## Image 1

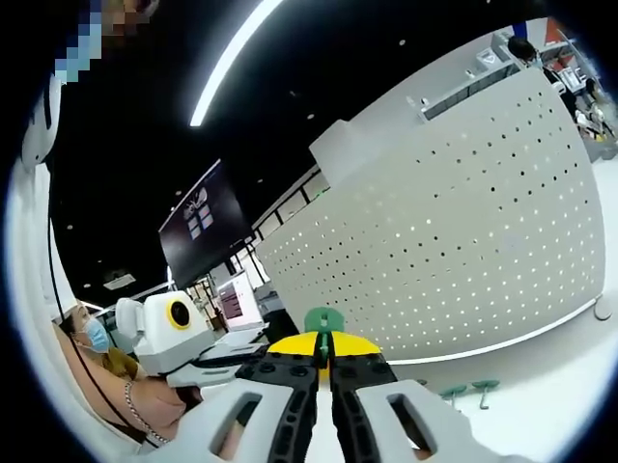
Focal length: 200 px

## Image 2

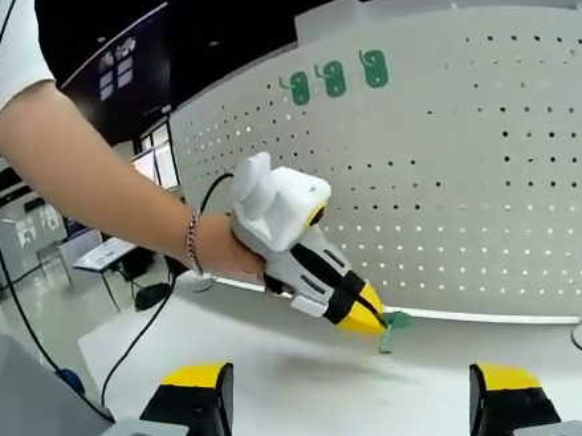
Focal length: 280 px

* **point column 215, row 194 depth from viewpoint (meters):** 0.5
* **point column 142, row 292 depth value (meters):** 0.6
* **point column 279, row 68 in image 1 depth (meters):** 1.6
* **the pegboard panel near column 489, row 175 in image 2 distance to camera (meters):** 0.2
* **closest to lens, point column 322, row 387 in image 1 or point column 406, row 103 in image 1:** point column 322, row 387 in image 1
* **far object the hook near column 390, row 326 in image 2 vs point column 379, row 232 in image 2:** point column 379, row 232 in image 2
